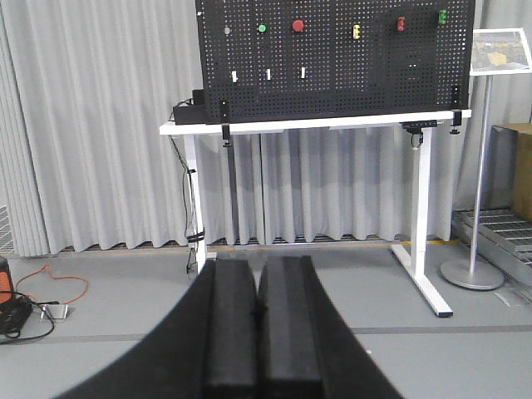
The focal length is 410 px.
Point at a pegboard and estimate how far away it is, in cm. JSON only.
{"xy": [332, 75], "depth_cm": 151.1}
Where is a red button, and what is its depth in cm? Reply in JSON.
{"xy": [298, 26], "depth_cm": 144.6}
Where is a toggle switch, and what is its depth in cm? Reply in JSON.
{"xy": [400, 24], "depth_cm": 144.5}
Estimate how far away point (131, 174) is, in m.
2.371
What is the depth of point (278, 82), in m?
1.516
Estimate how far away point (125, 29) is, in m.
2.098
